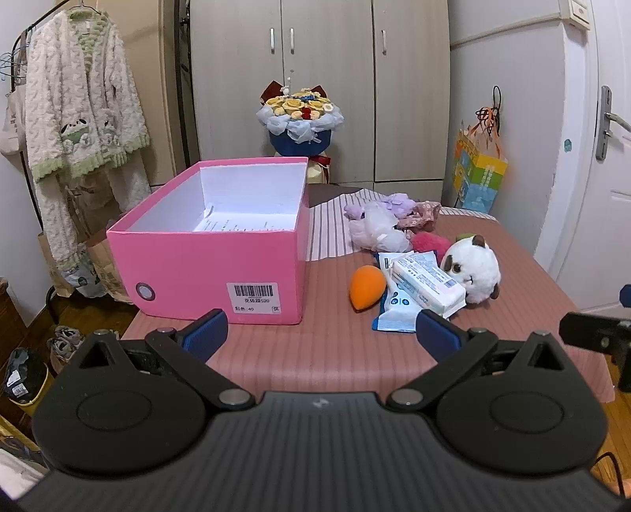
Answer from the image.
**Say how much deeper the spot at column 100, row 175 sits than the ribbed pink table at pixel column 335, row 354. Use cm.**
About 78.4 centimeters

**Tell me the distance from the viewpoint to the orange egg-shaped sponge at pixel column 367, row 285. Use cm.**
About 31.0 centimeters

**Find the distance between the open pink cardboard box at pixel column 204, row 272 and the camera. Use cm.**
About 26.2 centimeters

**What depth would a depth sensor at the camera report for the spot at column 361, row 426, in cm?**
About 5.1 centimeters

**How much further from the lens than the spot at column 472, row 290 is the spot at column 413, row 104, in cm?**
About 78.3 centimeters

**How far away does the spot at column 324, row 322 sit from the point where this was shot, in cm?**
About 30.2 centimeters

